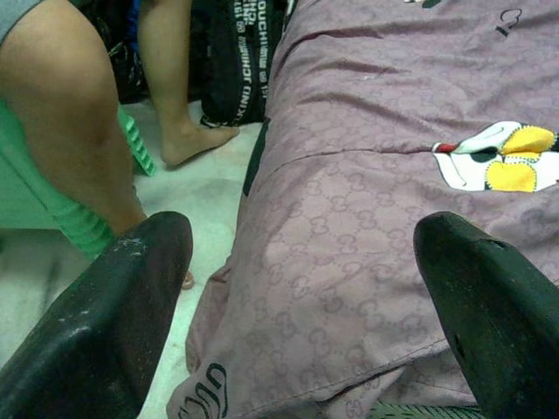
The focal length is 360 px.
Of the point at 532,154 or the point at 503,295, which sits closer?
the point at 503,295

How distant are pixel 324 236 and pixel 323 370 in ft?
0.279

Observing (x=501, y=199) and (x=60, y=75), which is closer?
(x=501, y=199)

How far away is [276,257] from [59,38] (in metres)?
0.316

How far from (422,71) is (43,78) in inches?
15.59

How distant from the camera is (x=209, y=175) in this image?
3.015 ft

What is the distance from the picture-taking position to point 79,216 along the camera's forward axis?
2.195ft

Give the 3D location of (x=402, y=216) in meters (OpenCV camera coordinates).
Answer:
(0.082, 0.006, 0.243)

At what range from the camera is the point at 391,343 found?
185 millimetres

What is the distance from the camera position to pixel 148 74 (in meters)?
0.803

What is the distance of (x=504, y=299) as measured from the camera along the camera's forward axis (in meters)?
0.062

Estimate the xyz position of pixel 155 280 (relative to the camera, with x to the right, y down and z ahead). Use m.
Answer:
(-0.026, 0.015, 0.074)

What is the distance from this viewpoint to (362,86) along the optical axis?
1.259ft

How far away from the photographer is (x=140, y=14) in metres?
0.762

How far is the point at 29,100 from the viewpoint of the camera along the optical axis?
1.215 feet

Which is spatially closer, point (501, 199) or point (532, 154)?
point (501, 199)

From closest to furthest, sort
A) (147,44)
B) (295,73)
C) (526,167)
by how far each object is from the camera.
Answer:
(526,167) < (295,73) < (147,44)

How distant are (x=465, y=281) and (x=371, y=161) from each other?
0.751 ft

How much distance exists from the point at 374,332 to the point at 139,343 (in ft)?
0.491

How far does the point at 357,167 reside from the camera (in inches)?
11.18

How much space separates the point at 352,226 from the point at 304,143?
0.415ft

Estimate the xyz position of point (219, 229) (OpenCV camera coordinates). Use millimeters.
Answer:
(-141, 47, 806)

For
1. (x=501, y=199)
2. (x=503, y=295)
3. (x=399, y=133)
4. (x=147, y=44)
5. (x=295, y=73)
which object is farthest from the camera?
(x=147, y=44)
